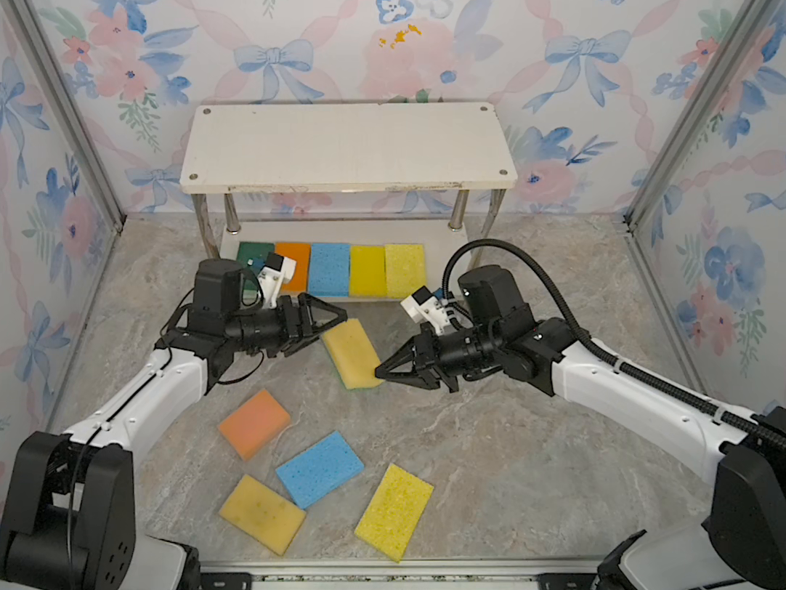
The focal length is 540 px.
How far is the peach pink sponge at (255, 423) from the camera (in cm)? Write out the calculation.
Physical size ≈ 10.3 cm
Edge pixels: (232, 446), (278, 400)
Size in pixels = sqrt((278 - 232)^2 + (446 - 400)^2) = 65 px
Depth = focal length * physical size / size in pixels = 540 * 10.3 / 65 = 85.6 cm
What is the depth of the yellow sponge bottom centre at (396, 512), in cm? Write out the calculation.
Physical size ≈ 11.4 cm
Edge pixels: (377, 546), (416, 477)
Size in pixels = sqrt((416 - 377)^2 + (546 - 477)^2) = 79 px
Depth = focal length * physical size / size in pixels = 540 * 11.4 / 79 = 77.9 cm
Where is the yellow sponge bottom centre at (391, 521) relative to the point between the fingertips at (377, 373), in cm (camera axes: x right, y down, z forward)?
2.3, 23.0, 4.4
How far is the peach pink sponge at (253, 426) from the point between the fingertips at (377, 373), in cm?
26.9
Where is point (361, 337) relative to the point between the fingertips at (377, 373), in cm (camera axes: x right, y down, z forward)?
-2.2, -4.7, 3.6
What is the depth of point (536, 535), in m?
0.815
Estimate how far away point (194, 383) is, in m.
0.611
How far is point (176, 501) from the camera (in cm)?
84.5
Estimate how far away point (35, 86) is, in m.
0.965
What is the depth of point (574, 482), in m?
0.868
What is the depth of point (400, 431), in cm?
92.0
